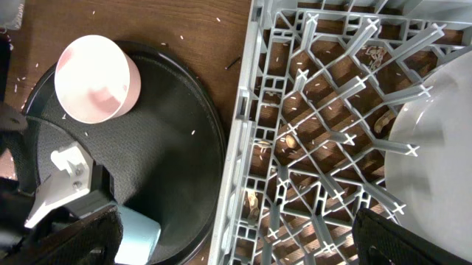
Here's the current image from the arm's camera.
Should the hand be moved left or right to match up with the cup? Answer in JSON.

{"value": "left"}

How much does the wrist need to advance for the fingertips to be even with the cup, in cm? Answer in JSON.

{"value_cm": 29.1}

